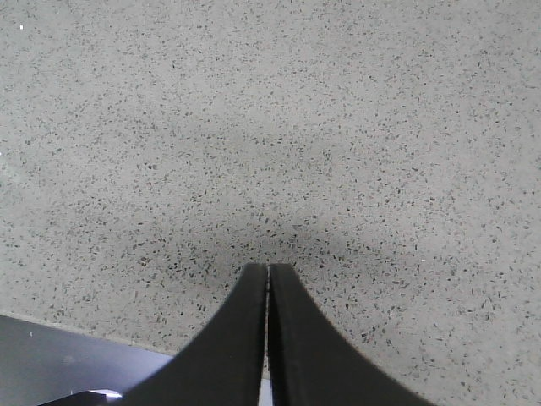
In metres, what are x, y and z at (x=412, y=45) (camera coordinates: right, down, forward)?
(0.116, -0.118, 0.336)

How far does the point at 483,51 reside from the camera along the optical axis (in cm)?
33.1

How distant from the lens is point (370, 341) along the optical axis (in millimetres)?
248

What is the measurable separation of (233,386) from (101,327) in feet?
0.757

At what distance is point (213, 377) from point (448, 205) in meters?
0.253

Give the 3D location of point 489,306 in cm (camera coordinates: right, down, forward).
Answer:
(13.4, 6.8, 25.3)

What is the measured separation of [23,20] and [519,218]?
16.80 inches

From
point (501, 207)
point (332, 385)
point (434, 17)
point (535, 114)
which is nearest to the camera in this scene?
point (332, 385)

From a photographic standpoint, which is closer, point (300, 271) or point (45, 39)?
point (300, 271)

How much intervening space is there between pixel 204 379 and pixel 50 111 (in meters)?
0.323

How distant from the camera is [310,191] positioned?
28.9 cm

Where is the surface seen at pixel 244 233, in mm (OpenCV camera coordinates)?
(-15, 27, 279)

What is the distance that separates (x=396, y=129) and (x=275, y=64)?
0.357ft

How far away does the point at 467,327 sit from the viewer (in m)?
0.249

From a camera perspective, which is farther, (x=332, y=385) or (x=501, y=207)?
(x=501, y=207)

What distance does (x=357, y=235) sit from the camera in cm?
27.4

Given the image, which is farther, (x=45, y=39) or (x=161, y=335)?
(x=45, y=39)

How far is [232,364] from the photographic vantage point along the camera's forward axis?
68mm

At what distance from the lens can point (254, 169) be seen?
11.75 inches

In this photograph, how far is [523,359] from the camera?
241mm

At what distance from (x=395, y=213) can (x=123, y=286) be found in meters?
0.184

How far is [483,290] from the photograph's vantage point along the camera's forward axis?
257 mm

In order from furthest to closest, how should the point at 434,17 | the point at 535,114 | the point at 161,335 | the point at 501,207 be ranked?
the point at 434,17 > the point at 535,114 > the point at 501,207 > the point at 161,335
